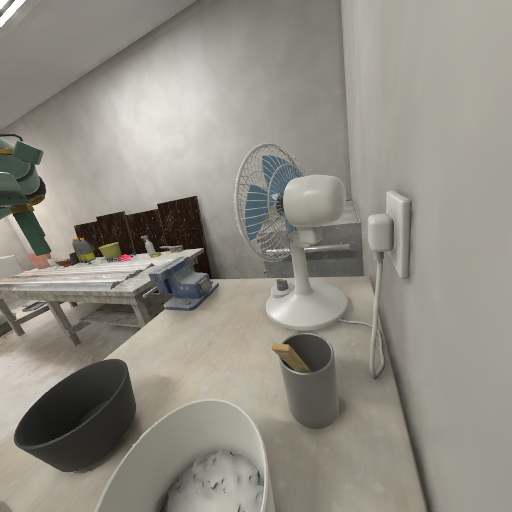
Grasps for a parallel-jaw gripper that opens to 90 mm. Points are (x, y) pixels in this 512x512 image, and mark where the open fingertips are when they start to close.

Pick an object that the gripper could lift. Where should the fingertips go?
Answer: [[284, 391], [308, 325]]

